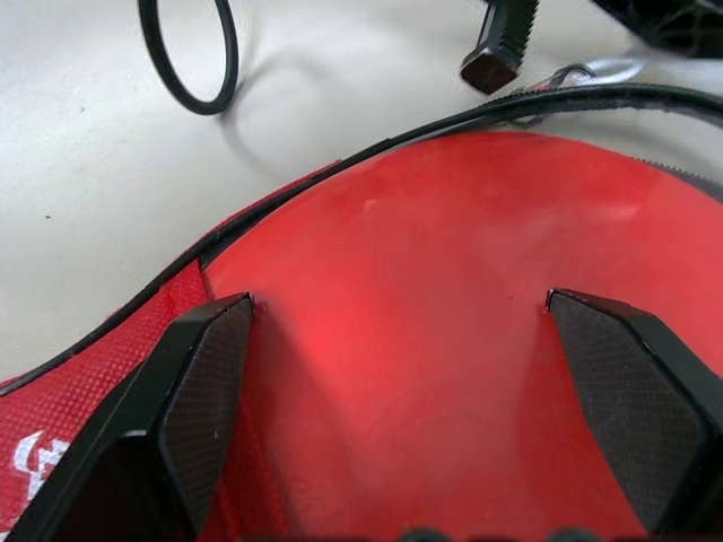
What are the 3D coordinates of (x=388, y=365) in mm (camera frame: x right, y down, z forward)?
(7, 20, 96)

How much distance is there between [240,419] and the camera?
89 millimetres

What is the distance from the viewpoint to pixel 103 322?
117 mm

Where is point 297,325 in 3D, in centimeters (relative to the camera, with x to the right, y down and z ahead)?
(-1.3, 1.2, 10.1)

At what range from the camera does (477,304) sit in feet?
0.335

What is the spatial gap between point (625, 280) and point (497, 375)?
4.0cm

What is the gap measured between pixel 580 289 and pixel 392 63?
0.125m

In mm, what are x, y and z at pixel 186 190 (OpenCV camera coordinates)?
(-59, -28, 154)

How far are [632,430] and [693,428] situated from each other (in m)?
0.014

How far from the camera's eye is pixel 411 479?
8.5 centimetres

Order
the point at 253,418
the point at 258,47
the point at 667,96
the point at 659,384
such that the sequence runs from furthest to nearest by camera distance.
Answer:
the point at 258,47 → the point at 667,96 → the point at 253,418 → the point at 659,384

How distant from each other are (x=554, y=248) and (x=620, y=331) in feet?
0.125

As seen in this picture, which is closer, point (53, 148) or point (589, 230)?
point (589, 230)

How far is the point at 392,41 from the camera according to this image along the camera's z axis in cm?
19.1

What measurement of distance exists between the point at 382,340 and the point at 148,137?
12.8 cm

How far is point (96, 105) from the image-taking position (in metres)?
0.179

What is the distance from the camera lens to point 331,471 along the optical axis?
0.280 ft

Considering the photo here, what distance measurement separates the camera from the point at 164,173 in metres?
0.158

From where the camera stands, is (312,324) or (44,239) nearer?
(312,324)

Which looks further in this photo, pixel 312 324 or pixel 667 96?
pixel 667 96

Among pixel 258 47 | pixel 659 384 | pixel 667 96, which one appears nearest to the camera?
pixel 659 384

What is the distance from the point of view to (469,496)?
84 mm

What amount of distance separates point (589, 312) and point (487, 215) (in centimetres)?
3.8
